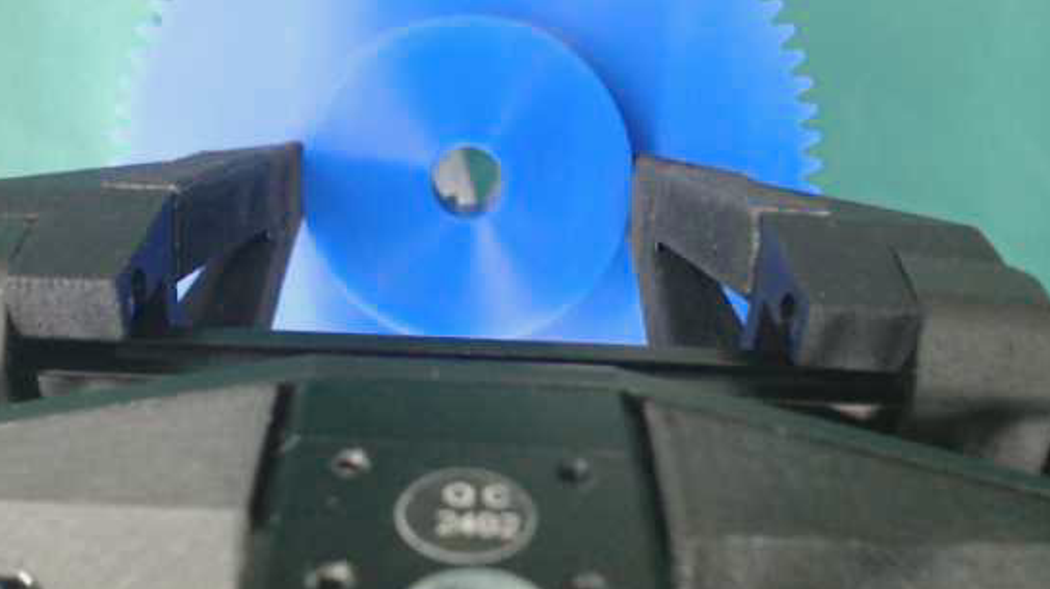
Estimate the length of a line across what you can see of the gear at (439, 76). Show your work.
Real size ≈ 9.4 cm
Opposite edges: (143, 65), (801, 90)
Size in the image = √((801 - 143)² + (90 - 65)²) = 658 px
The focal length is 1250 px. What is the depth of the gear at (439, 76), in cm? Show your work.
Distance from the camera = focal length × real size / size in the image = 1250 × 9.4 / 658 = 17.9 cm
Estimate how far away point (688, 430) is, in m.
0.096
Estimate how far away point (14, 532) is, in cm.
8.5
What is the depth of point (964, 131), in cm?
32.7
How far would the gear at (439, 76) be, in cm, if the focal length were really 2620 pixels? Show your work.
Distance from the camera = focal length × real size / size in the image = 2620 × 9.4 / 658 = 37.4 cm
